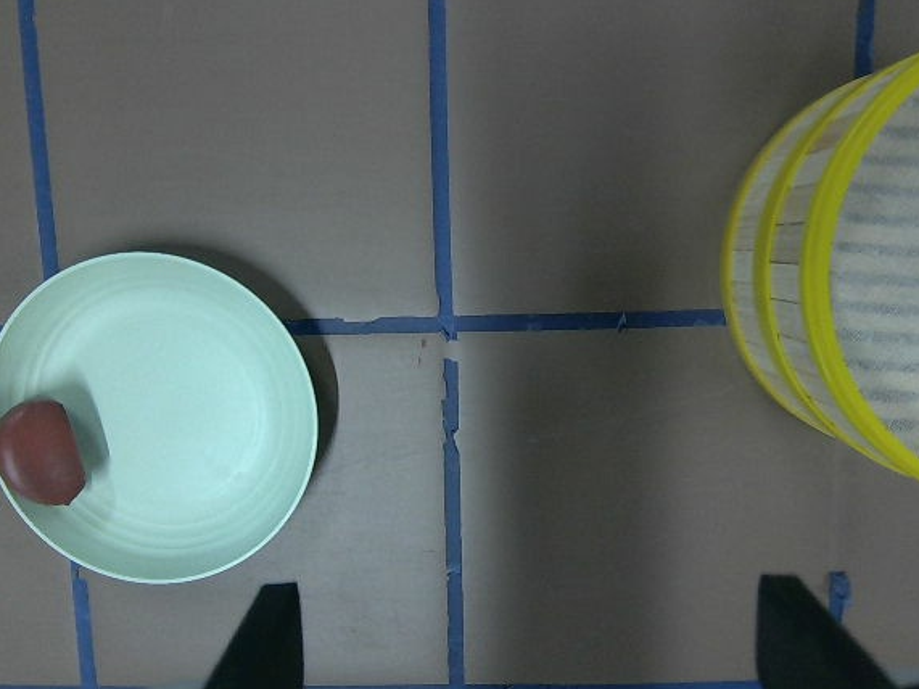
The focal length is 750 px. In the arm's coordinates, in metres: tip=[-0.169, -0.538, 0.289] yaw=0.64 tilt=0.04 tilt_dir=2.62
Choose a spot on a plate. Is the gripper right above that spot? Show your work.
Plate: pixel (181, 382)
Spot straight below the gripper: (498, 388)
Gap right in the image ≈ -0.196 m
Gap up in the image ≈ 0.009 m
Image right, in the arm's axes = (cos(yaw), sin(yaw)) = (cos(0.64), sin(0.64)) = (0.802, 0.597)
Image up, in the arm's axes = (-sin(yaw), cos(yaw)) = (-0.597, 0.802)
Move = gap right × image right + gap up × image up = -0.196 × (0.802, 0.597) + 0.009 × (-0.597, 0.802) = (-0.163, -0.110) m
Target = tip + move = (-0.169, -0.538) + (-0.163, -0.110) = (-0.332, -0.648) m
Length of the move = √((-0.163)² + (-0.110)²) = 0.197 m
Lined up (within 0.02 m)? 0.197 ≥ 0.02, so no
